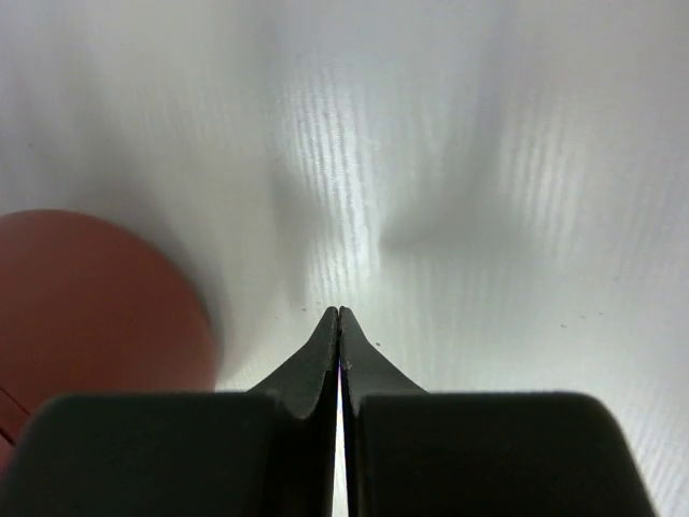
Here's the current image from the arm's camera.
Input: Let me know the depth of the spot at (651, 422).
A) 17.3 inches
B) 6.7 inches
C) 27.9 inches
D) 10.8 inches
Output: B)
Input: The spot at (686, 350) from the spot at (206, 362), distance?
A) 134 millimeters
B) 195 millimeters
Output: B)
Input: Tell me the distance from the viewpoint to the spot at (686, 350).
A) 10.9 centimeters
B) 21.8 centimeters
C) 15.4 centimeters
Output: C)
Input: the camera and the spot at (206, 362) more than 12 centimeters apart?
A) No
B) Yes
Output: B)
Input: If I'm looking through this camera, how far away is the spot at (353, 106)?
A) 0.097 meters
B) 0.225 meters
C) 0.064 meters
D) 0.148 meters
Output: D)
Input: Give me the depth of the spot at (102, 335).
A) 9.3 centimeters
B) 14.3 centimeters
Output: B)
